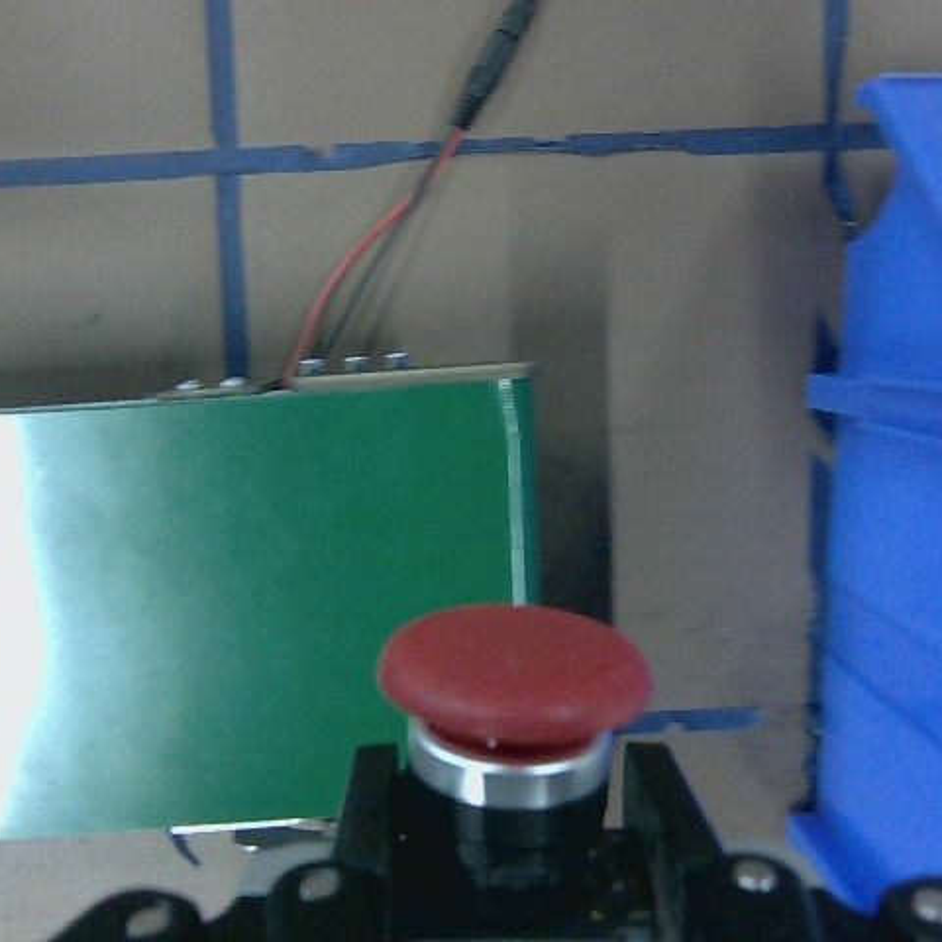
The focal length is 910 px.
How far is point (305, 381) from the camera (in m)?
0.301
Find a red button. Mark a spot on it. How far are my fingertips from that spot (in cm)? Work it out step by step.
Where the fingertips would meet: pixel (510, 799), depth ~ 16.0 cm
Red button: pixel (524, 681), depth ~ 13.2 cm
Forward = object depth - fingertip depth = 13.2 - 16.0 = -2.8 cm
Right of the fingertips ~ 0.0 cm
Down from the fingertips ~ -2.7 cm
Straight-line distance = sqrt(forward**2 + right**2 + down**2) = sqrt((-2.8)**2 + 0.0**2 + (-2.7)**2) = 3.9 cm
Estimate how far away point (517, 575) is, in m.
0.314
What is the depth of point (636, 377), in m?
0.370
